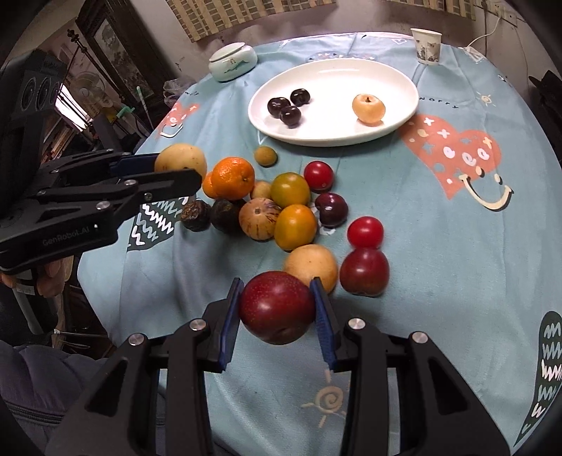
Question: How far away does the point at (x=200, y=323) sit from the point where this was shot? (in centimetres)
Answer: Estimated at 7.6 cm.

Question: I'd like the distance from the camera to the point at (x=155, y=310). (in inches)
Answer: Close to 8.7 in.

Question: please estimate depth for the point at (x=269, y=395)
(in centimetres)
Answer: The point at (x=269, y=395) sits about 14.2 cm away.

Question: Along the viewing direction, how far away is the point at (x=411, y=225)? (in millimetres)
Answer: The depth is 175 mm.

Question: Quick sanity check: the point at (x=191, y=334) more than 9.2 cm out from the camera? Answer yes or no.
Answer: no

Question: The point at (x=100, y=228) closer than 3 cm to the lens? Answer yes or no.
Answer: no

